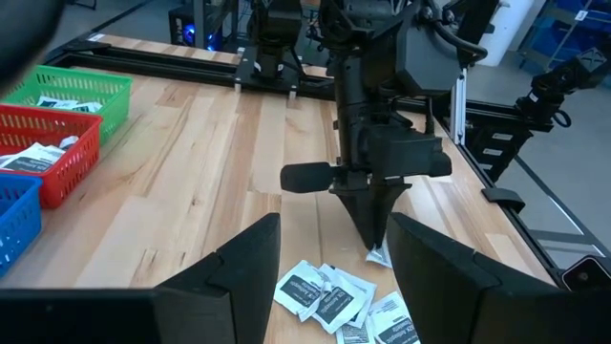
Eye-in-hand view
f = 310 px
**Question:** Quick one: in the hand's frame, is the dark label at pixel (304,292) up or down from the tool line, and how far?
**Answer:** down 14.8cm

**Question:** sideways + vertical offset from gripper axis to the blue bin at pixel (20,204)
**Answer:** left 24.7cm / down 5.3cm

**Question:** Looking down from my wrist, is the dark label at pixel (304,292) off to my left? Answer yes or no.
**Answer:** yes

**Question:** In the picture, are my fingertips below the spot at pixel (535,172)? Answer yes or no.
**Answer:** yes

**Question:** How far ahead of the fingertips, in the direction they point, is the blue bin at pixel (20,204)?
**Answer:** 13.1cm

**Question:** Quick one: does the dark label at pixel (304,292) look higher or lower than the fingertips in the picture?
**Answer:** lower

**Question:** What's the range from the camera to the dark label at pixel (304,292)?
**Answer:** 29.0cm

